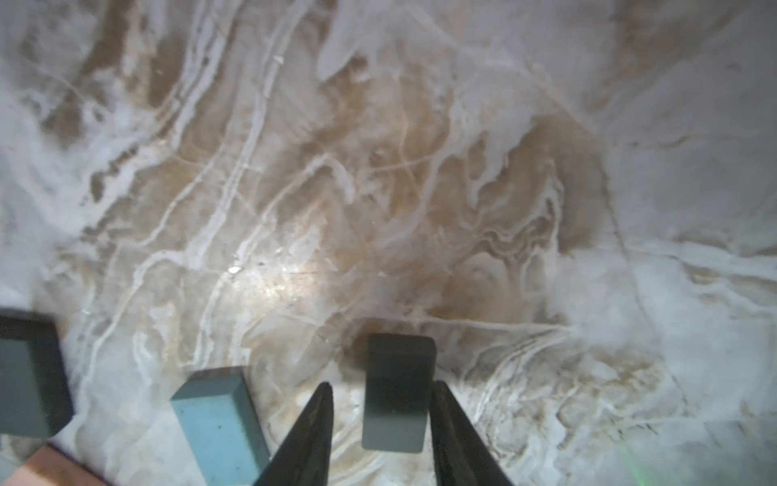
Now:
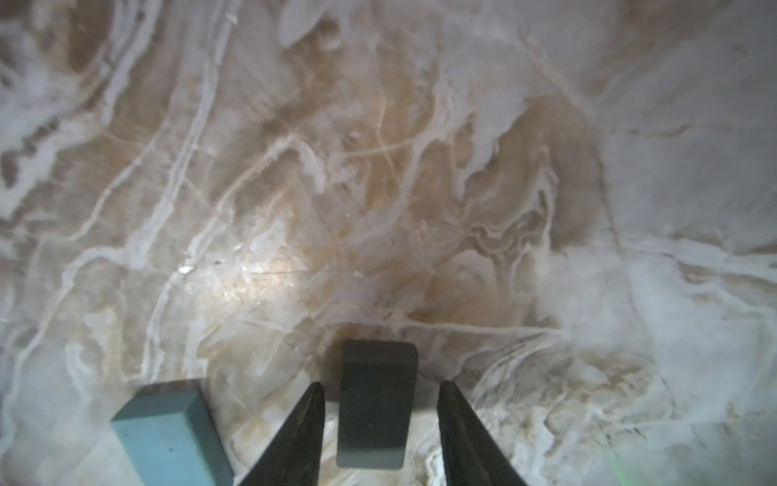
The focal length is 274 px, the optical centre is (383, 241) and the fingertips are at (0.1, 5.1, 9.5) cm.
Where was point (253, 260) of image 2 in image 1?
[291, 261]
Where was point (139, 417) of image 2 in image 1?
[193, 397]
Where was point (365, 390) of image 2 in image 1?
[387, 379]
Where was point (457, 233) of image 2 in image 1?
[471, 237]
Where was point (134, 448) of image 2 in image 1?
[188, 424]
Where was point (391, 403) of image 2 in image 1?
[411, 391]
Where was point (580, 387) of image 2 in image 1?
[591, 382]
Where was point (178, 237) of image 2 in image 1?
[229, 242]
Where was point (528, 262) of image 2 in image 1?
[537, 263]
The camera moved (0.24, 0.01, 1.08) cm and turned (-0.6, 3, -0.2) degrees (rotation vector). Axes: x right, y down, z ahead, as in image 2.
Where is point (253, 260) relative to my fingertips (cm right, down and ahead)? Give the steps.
Match in image 1: (291, 261)
Lens distortion: small
Without the rotation = (291, 261) rotated by (0.6, -3, 0.2) degrees = (275, 258)
Shift in x = 275 - 253 = 22 px
Pixels from centre = 275 - 383 = -108 px
Depth = (focal length · move right - pixels from centre · move ahead) / shift = (274 · 0.24 - (-108) · 1.08) / 22 = (65.76 - (-116.64)) / 22 = 182.4 / 22 = 8.3 cm
Right of the camera = (x - centre x) · depth / focal length = (253 - 383) · 8.3 / 274 = -3.9 cm
Down from the camera = (y - centre y) · depth / focal length = (260 - 241) · 8.3 / 274 = 0.6 cm
Offset = (right, down, depth) - fingertips = (-3.9, 0.6, 8.3) - (0.1, 5.1, 9.5) = (-4.0, -4.5, -1.2) cm
Between the fingers? no
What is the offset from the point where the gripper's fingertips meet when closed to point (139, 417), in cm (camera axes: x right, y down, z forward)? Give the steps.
Match in image 1: (193, 397)
Lens distortion: small
Without the rotation = (193, 397) rotated by (0.6, -3, 0.2) degrees = (172, 398)
Shift in x = 172 - 139 = 33 px
Pixels from centre = 172 - 383 = -211 px
Depth = (focal length · move right - pixels from centre · move ahead) / shift = (274 · 0.24 - (-211) · 1.08) / 33 = (65.76 - (-227.88)) / 33 = 293.64 / 33 = 8.9 cm
Right of the camera ≈ -8.0 cm
Down from the camera ≈ 5.4 cm
Offset = (right, down, depth) - fingertips = (-8.0, 5.4, 8.9) - (0.1, 5.1, 9.5) = (-8.1, 0.3, -0.6) cm
Between the fingers? no
